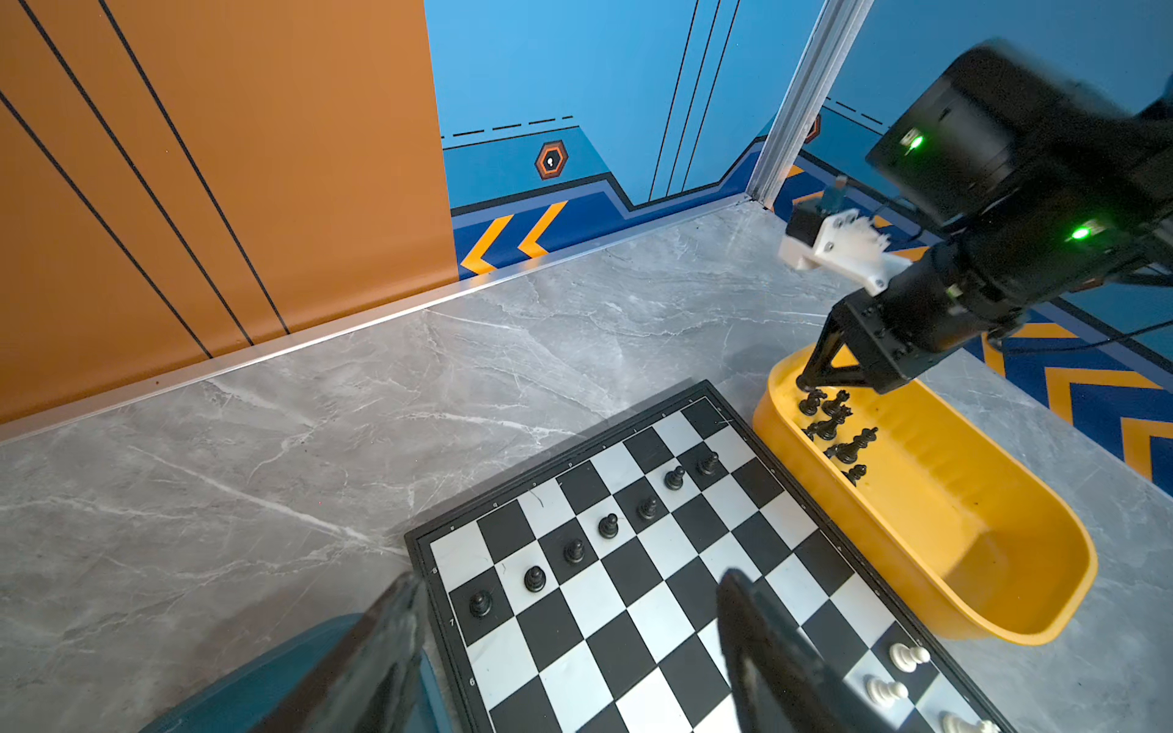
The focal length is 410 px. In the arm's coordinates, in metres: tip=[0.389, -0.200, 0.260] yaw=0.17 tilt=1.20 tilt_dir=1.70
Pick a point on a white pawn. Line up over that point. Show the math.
White pawn: pixel (906, 655)
Spot straight below the gripper: (530, 698)
Error right in the image ≈ 0.261 m
Error up in the image ≈ 0.020 m
Image right, in the arm's axes = (cos(yaw), sin(yaw)) = (cos(0.17), sin(0.17)) = (0.986, 0.169)
Image up, in the arm's axes = (-sin(yaw), cos(yaw)) = (-0.169, 0.986)
Move = error right × image right + error up × image up = 0.261 × (0.986, 0.169) + 0.020 × (-0.169, 0.986) = (0.254, 0.064) m
Goal = tip + move = (0.389, -0.200) + (0.254, 0.064) = (0.643, -0.136) m
Distance to move = √(0.254² + 0.064²) = 0.262 m
Already lined up (within 0.02 m)? 0.262 ≥ 0.02, so no
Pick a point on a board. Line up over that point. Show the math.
Board: pixel (596, 652)
Spot straight below the gripper: (530, 698)
Error right in the image ≈ 0.044 m
Error up in the image ≈ 0.023 m
Image right, in the arm's axes = (cos(yaw), sin(yaw)) = (cos(0.17), sin(0.17)) = (0.986, 0.169)
Image up, in the arm's axes = (-sin(yaw), cos(yaw)) = (-0.169, 0.986)
Move = error right × image right + error up × image up = 0.044 × (0.986, 0.169) + 0.023 × (-0.169, 0.986) = (0.039, 0.030) m
Goal = tip + move = (0.389, -0.200) + (0.039, 0.030) = (0.428, -0.170) m
Distance to move = √(0.039² + 0.030²) = 0.049 m
Already lined up (within 0.02 m)? 0.049 ≥ 0.02, so no
